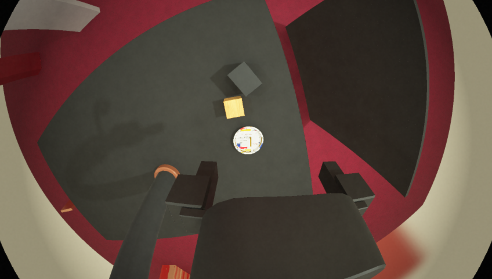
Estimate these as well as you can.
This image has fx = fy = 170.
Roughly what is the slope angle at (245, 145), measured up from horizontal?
0°

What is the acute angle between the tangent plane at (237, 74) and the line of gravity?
90°

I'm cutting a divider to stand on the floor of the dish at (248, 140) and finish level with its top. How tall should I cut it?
0.4 inches

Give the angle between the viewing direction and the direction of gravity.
24°

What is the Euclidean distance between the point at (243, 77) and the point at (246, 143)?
7.6 inches

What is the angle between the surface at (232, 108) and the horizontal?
0°

